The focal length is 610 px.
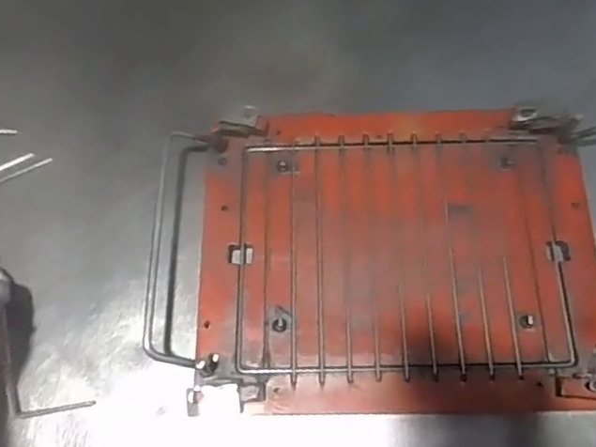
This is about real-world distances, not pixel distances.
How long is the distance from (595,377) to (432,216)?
0.529ft

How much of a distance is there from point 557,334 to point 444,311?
82 millimetres

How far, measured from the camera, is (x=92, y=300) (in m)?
0.477

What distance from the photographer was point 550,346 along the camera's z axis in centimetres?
43.3

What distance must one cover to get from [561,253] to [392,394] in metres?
0.170

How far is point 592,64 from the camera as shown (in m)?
0.525

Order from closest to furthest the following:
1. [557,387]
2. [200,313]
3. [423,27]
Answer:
1. [557,387]
2. [200,313]
3. [423,27]

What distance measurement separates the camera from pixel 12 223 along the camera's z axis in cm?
50.1

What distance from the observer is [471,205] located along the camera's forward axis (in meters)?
0.474

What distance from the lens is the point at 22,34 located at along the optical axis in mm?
572

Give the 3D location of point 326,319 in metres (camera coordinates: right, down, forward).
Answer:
(0.021, 0.071, 0.449)

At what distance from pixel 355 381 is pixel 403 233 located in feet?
0.391

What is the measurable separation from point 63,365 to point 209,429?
0.398 feet

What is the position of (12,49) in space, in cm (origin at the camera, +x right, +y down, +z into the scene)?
(-26.2, -16.0, 56.6)

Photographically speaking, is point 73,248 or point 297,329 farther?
point 73,248

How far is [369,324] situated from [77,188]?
268mm

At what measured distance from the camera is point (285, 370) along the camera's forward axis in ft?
1.433

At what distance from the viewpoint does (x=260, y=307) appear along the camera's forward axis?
45.6cm

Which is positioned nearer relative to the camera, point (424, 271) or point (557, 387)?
point (557, 387)

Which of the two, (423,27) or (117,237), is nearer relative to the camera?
(117,237)

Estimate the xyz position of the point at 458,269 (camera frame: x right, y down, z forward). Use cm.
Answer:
(12.2, 3.5, 45.8)

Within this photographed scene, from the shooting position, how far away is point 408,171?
0.489m

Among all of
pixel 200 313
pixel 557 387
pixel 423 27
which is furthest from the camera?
pixel 423 27
